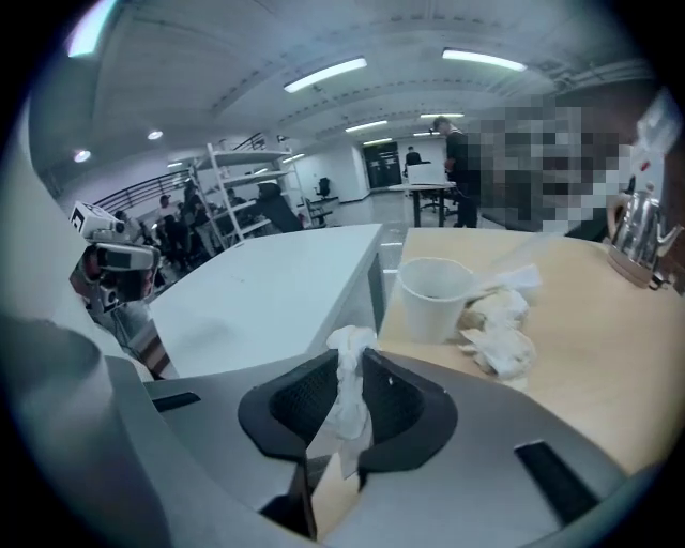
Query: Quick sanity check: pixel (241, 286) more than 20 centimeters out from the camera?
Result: Yes
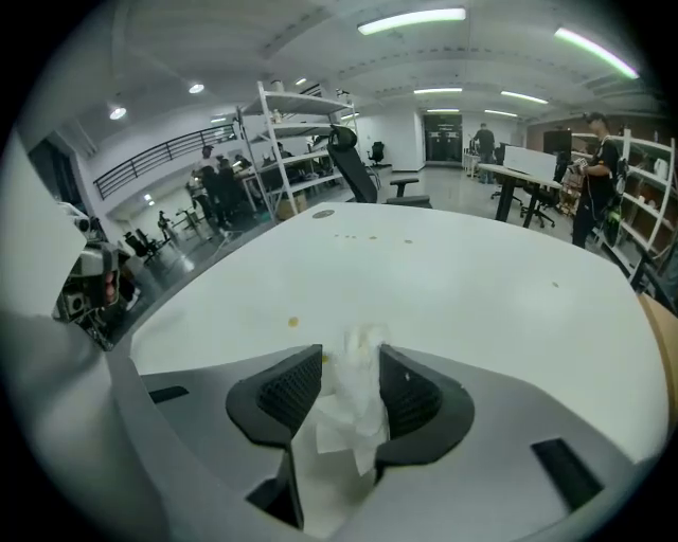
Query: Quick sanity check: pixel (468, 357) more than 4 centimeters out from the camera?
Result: Yes
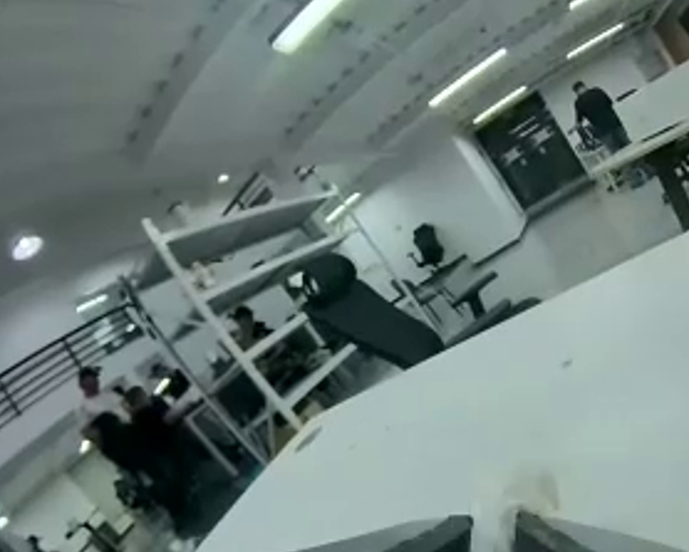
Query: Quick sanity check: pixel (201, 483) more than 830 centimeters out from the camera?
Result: No
